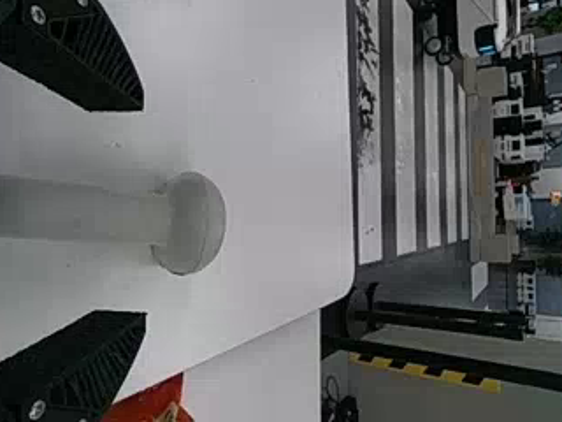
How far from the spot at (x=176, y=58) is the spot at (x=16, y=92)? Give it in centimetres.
~12.5 cm

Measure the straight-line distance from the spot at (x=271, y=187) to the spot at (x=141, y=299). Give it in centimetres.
~18.0 cm

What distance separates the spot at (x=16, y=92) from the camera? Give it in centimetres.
~21.4 cm

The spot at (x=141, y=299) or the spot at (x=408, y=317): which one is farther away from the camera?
the spot at (x=408, y=317)

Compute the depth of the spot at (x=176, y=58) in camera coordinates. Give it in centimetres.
~30.6 cm

